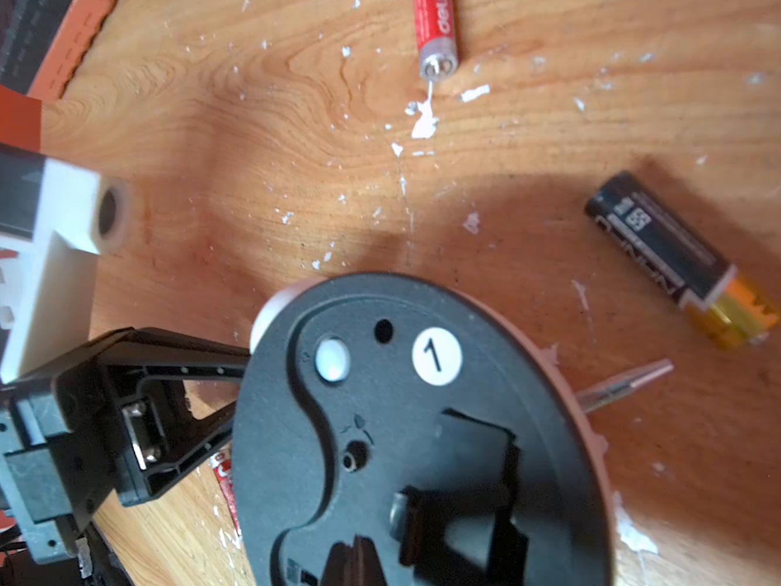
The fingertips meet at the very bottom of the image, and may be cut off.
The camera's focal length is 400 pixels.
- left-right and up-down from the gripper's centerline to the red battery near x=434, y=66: 2.8 centimeters to the right and 10.6 centimeters up
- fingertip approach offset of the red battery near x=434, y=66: 10.5 centimeters
